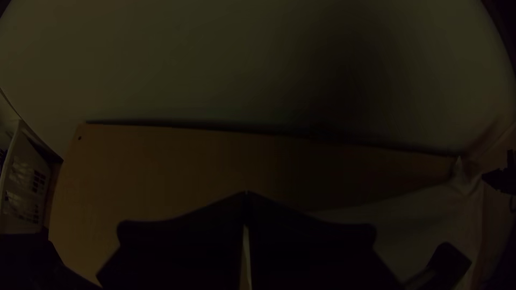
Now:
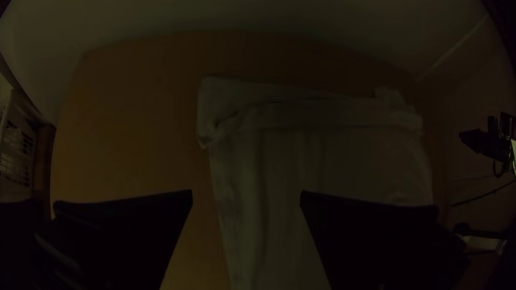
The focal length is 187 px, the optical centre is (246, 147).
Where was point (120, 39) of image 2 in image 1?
[127, 117]
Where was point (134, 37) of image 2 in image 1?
[149, 120]
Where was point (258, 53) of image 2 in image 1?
[362, 202]
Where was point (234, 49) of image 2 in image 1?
[327, 194]
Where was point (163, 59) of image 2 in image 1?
[193, 203]
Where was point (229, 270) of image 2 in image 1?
out of view
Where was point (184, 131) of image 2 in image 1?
out of view
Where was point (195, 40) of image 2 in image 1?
[258, 160]
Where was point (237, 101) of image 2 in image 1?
out of view
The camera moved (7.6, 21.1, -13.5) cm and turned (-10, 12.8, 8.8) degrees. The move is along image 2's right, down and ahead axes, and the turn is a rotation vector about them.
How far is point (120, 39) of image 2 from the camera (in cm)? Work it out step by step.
Same point in image 1: (127, 117)
Lens distortion: too large to triangulate
Estimated depth ≈ 31.1 cm
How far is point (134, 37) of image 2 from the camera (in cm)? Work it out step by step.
Same point in image 1: (149, 120)
Lens distortion: too large to triangulate
Estimated depth ≈ 32.3 cm
